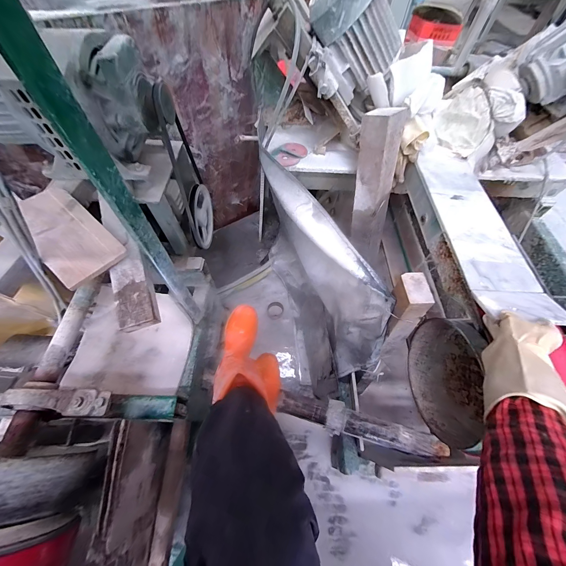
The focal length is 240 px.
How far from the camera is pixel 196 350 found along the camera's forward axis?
2.546ft

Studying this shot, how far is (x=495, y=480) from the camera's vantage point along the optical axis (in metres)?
0.227

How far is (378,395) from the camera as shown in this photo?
1.115m

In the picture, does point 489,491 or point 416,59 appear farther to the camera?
point 416,59

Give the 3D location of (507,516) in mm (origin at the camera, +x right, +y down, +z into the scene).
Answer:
(186, 194, 203)

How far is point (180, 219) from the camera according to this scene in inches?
30.60

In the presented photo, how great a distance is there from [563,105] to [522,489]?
38.21 inches

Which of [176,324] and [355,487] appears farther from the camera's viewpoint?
[355,487]

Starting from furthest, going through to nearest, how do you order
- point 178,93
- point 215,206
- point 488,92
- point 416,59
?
point 215,206, point 178,93, point 488,92, point 416,59

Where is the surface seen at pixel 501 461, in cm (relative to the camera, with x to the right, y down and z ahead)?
(21.1, 17.2, 23.6)

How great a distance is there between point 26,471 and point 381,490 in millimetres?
1047

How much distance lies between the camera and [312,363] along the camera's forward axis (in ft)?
3.620

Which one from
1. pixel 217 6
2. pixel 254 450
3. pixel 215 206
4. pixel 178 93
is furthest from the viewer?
pixel 215 206

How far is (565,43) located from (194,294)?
3.933ft

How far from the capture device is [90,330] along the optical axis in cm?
75.7

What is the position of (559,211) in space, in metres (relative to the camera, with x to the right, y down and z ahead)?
(1.996, -0.515, 1.769)

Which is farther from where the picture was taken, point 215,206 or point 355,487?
point 215,206

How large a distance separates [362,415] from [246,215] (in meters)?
1.312

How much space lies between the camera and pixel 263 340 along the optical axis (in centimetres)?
128.1

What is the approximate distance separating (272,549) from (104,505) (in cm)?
36.1

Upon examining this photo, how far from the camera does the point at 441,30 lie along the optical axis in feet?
4.671

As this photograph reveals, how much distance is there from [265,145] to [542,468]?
835 millimetres

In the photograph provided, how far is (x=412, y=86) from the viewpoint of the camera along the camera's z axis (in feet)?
1.984
